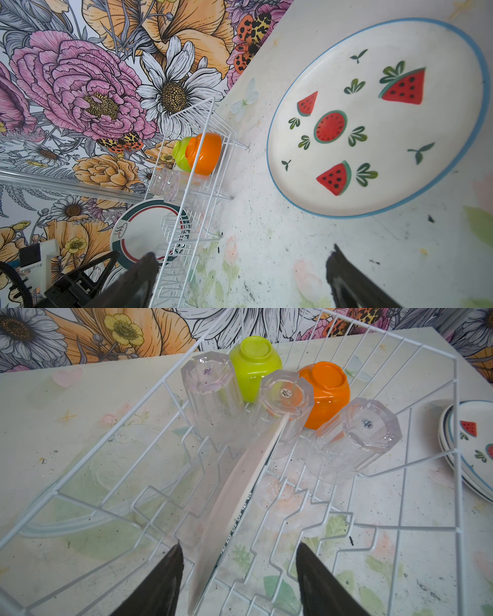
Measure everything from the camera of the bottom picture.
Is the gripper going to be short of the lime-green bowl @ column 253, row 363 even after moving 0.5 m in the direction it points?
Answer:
no
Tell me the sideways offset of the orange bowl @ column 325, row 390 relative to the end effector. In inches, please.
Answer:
right by 5.2 in
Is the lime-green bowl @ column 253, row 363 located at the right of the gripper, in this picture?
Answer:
yes
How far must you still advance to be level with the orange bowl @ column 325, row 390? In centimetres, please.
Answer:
approx. 21.1 cm
